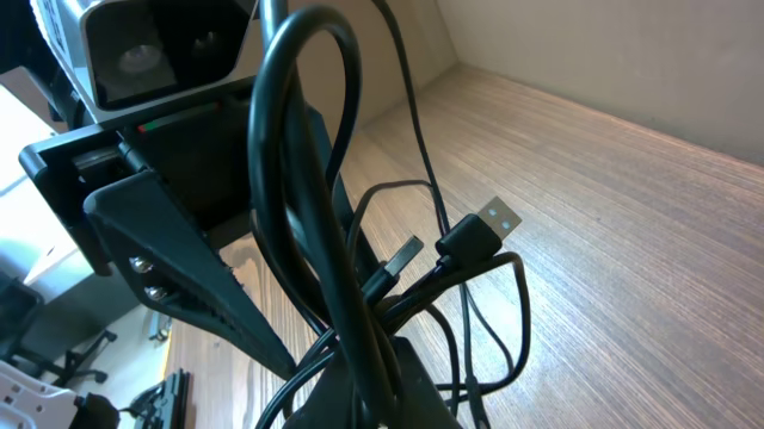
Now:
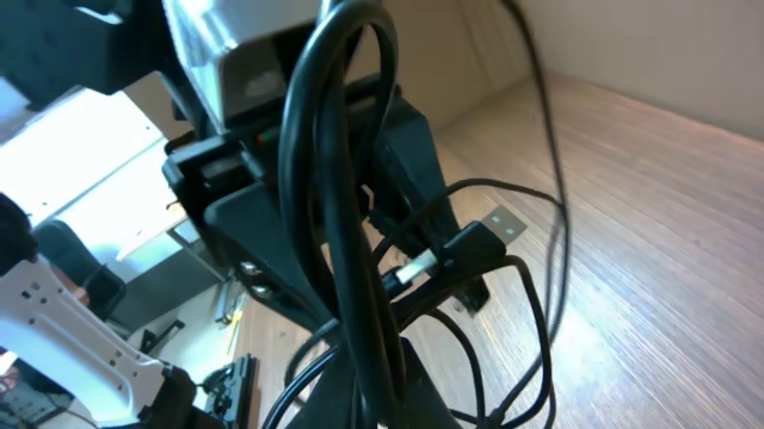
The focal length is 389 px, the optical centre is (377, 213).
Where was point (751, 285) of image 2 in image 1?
[639, 253]
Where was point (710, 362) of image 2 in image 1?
[611, 326]
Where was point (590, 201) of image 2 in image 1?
[507, 187]
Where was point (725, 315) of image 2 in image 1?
[621, 282]
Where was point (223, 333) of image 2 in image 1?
[159, 350]
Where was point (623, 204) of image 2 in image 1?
[536, 188]
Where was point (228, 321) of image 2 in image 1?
[164, 337]
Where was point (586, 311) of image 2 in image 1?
[507, 290]
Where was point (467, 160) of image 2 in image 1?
[394, 154]
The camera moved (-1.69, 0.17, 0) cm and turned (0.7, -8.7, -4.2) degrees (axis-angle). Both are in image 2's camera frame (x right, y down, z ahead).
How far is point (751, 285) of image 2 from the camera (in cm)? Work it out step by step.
Same point in image 1: (639, 253)
Lens distortion: small
Corrected for the turn = (639, 253) rotated by (-0.7, 8.7, 4.2) degrees = (731, 287)
Parallax in x = 731 - 751 = -20 px
Pixels from centre = 731 - 377 = 354 px
Depth = (focal length * move right - pixels from centre * move ahead) / parallax = (389 * (-1.69) - 354 * 0) / (-20) = (-657.41 - 0) / (-20) = -657.41 / (-20) = 32.9 cm
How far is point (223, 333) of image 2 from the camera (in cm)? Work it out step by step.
Same point in image 1: (159, 350)
Lens distortion: small
Corrected for the turn = (159, 350) rotated by (-0.7, 8.7, 4.2) degrees = (222, 332)
Parallax in x = 222 - 223 = -1 px, too small to triangulate
Depth by eye ≈ 220.5 cm
